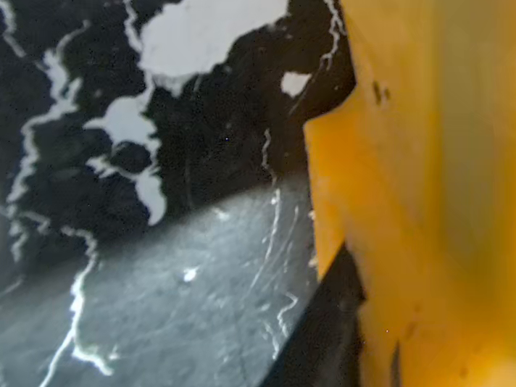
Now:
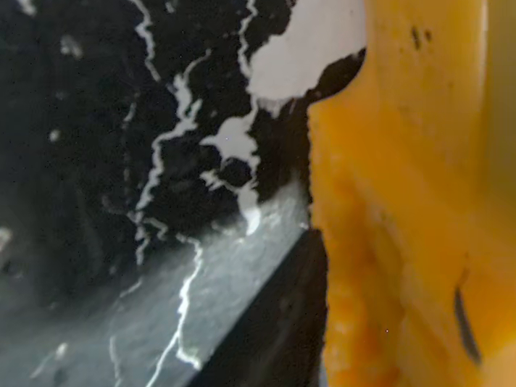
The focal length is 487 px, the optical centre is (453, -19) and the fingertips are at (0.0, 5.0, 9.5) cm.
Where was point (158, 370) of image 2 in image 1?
[51, 372]
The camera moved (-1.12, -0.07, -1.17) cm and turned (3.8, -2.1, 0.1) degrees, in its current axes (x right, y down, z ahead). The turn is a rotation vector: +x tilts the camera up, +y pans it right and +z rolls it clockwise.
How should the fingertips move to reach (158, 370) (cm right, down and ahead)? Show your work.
Match in image 1: (51, 372)
Lens distortion: small
Corrected for the turn = (51, 372) rotated by (-3.8, 2.1, -0.1) degrees = (59, 416)
Shift in x = 59 − 158 = -99 px
Pixels from centre = 59 − 453 = -394 px
Depth = (focal length × move right − pixels from centre × move ahead) ÷ shift = (487 × (-1.12) − (-394) × (-1.17)) ÷ (-99) = (-545.44 − 460.98) ÷ (-99) = -1006.42 ÷ (-99) = 10.2 cm
Right of the camera ≈ -6.2 cm
Down from the camera ≈ 7.7 cm
Offset = (right, down, depth) − fingertips = (-6.2, 7.7, 10.2) − (0.0, 5.0, 9.5) = (-6.2, 2.7, 0.7) cm
Between the fingers? no
